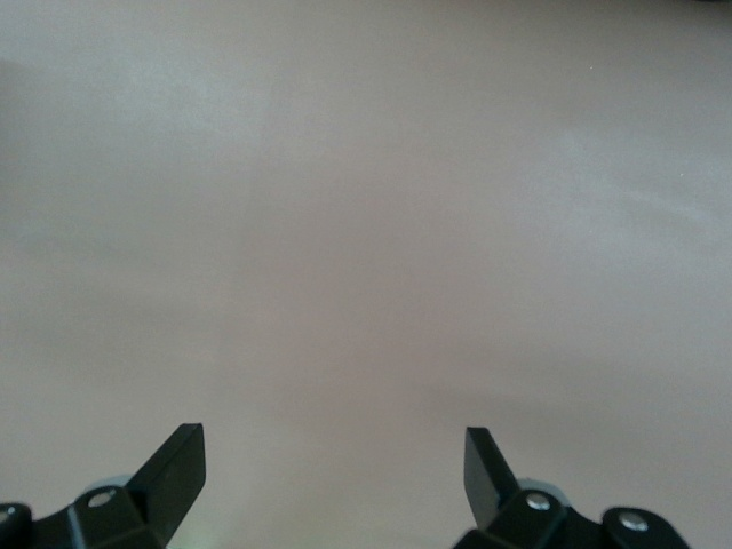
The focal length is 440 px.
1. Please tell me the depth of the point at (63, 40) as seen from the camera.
52.5 cm
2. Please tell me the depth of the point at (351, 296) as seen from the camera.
55.6 cm
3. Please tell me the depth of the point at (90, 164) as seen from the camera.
54.3 cm
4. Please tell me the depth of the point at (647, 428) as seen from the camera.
56.8 cm
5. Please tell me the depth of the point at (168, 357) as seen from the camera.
57.2 cm
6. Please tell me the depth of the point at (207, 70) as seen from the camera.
52.5 cm
